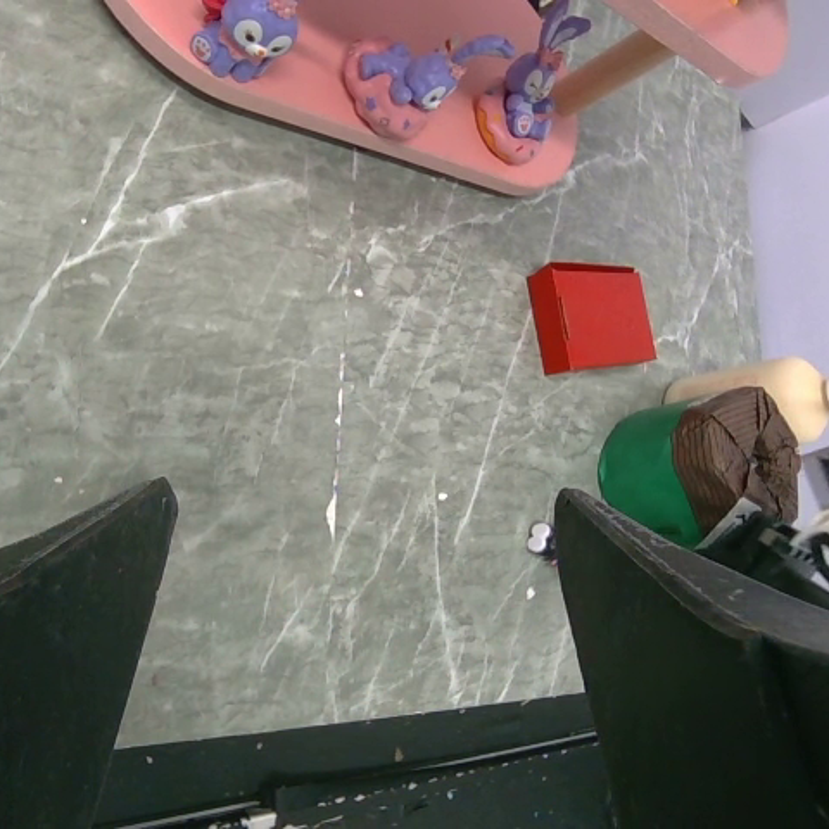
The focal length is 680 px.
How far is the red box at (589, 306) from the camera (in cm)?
54.4
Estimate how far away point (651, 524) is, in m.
0.524
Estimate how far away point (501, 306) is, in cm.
51.2
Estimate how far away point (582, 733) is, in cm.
50.5
